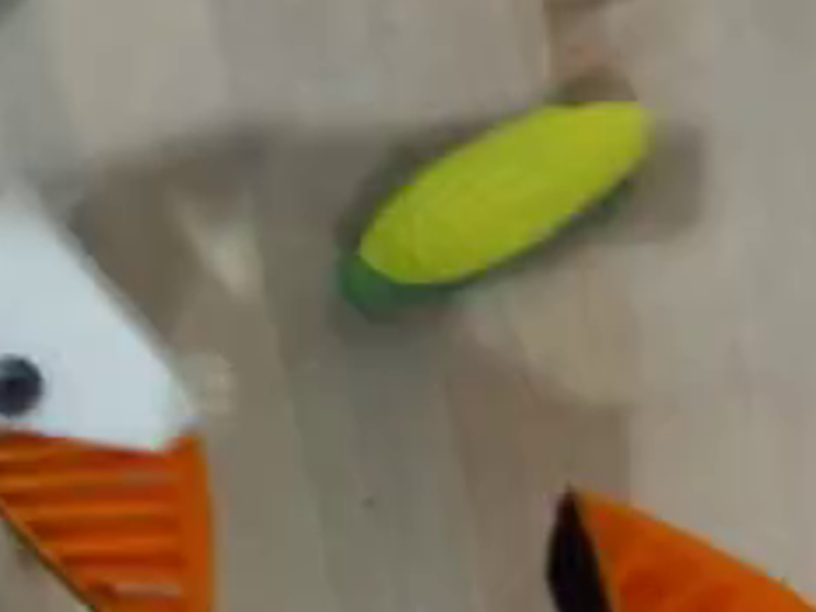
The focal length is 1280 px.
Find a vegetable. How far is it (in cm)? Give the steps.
Location: (495, 197)
Edge pixels: (338, 282), (650, 115)
Size in pixels = √((650 − 338)² + (282 − 115)²) = 354 px
Real size ≈ 9.5 cm
Distance = focal length × real size / size in pixels = 1280 × 9.5 / 354 = 34.4 cm
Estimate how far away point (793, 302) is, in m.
0.377
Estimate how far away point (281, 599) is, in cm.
40.6
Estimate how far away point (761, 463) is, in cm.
38.9
